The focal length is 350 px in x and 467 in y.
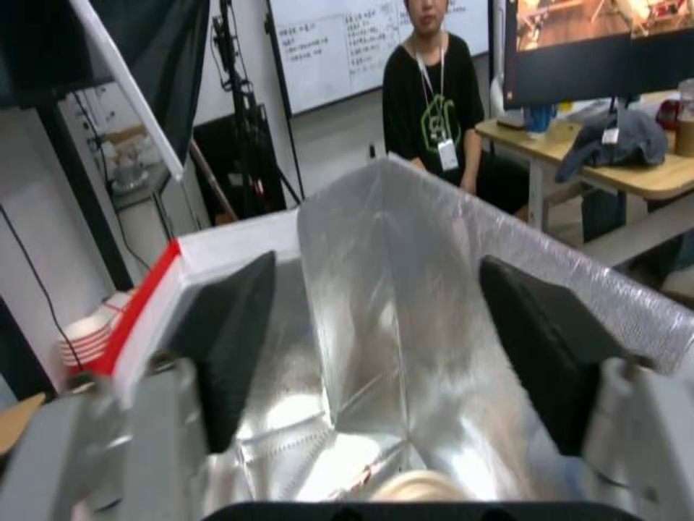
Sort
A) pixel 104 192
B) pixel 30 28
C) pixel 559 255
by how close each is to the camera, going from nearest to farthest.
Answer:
pixel 559 255 → pixel 30 28 → pixel 104 192

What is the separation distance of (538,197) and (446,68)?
76.5cm

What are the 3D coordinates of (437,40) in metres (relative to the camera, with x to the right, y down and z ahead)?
(0.411, -0.753, 1.593)

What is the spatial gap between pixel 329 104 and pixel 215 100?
756 millimetres

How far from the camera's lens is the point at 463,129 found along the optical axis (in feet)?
5.62

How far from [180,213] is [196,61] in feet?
3.13

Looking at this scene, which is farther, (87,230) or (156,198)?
(156,198)

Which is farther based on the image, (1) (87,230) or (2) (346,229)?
(1) (87,230)

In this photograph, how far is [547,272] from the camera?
8.93 inches

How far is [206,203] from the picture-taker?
8.256ft

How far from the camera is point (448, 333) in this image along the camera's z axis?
0.31 meters

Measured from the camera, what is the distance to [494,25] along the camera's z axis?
2475 millimetres

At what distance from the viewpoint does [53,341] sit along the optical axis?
2.866ft

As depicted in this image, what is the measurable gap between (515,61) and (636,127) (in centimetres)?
33.7

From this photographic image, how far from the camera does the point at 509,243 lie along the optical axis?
0.25 metres

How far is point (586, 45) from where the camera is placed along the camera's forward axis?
92.5cm

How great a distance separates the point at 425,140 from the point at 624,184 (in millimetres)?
994

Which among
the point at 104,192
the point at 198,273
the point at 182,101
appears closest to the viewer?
the point at 198,273

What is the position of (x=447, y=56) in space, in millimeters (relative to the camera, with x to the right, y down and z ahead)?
(471, -718, 1630)

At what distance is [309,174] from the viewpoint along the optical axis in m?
2.61

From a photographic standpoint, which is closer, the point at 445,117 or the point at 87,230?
the point at 87,230

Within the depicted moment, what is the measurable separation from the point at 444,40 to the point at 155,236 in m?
1.47

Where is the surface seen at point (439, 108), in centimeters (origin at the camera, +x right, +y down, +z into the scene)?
(44.6, -55.0, 167.7)
